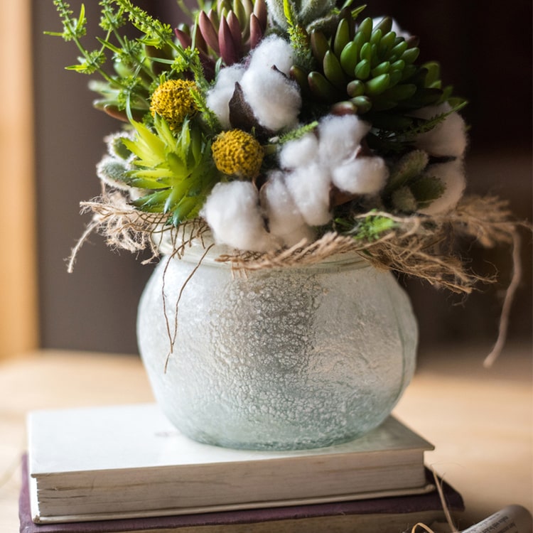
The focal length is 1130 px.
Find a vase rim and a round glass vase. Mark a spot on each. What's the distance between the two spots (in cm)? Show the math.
Vase rim: at (216, 250), depth ≈ 57.4 cm
Round glass vase: at (276, 350), depth ≈ 56.3 cm
Offset in the image plane ≈ 5.9 cm
Depth offset = 57.4 − 56.3 = 1.1 cm
Straight-line distance = √(offset in the image plane² + depth offset²) = √(5.9² + 1.1²) = 6.0 cm
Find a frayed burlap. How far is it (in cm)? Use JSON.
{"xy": [384, 251], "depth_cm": 56.2}
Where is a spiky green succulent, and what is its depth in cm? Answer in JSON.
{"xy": [369, 72], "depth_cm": 53.5}
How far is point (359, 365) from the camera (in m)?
0.574
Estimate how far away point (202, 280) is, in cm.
58.3
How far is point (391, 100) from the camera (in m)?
0.542
